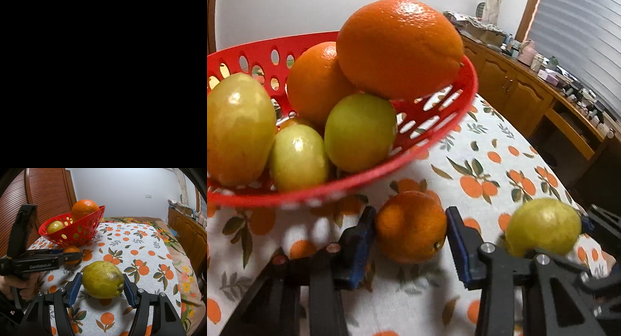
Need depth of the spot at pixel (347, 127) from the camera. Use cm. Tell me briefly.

The depth is 10.9 cm.

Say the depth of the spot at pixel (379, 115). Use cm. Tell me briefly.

Close to 11.5 cm.

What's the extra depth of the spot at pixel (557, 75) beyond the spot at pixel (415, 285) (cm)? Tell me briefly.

Close to 95.5 cm.

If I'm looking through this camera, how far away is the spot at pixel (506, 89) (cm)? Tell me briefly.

Around 127.9 cm.

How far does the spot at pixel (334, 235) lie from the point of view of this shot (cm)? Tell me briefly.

12.2 cm, roughly.

